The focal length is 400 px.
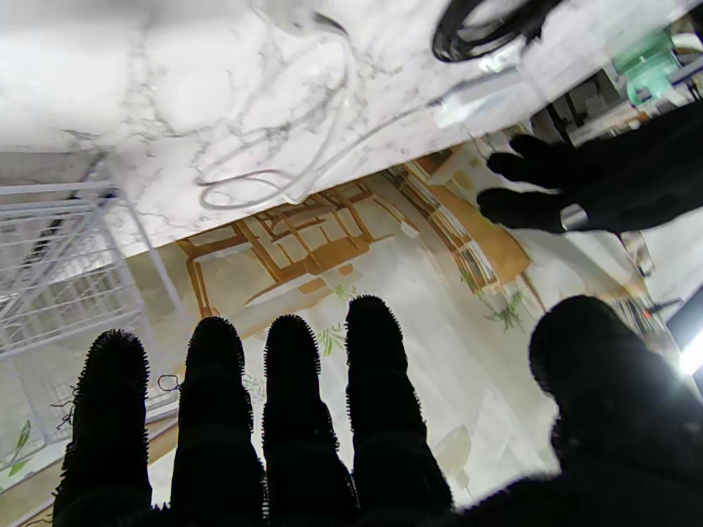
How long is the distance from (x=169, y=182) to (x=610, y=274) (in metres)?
1.400

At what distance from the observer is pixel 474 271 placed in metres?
1.070

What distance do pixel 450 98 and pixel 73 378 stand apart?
669 mm

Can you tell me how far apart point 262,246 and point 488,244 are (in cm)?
63.6

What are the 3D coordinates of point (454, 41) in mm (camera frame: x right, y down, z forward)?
(80, -177, 330)

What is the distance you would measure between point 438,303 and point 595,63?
542 mm

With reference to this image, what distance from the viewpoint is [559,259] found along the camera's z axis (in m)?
1.273

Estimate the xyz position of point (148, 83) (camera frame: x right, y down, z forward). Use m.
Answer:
(-0.112, -0.100, 0.210)

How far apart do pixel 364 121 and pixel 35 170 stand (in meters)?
0.319

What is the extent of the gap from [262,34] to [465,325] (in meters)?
0.863

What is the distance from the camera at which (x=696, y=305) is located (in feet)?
11.478

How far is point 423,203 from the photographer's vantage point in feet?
3.696

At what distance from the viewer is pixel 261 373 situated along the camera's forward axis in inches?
27.55

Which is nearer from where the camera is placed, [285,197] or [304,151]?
[304,151]

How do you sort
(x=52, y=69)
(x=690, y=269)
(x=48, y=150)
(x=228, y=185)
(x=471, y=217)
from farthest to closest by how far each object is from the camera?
(x=690, y=269) > (x=471, y=217) > (x=228, y=185) > (x=48, y=150) > (x=52, y=69)

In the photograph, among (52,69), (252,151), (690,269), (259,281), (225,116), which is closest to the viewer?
(52,69)

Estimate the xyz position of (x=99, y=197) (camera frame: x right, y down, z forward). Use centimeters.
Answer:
(-16.3, -4.3, 24.1)

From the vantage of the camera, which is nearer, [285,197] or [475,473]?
[285,197]

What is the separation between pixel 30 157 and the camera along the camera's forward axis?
0.211 metres

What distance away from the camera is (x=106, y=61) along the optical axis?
0.589 feet

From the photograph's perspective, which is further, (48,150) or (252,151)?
(252,151)

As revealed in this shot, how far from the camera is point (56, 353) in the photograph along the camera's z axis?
0.582 m

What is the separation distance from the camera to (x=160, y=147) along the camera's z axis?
27.6cm
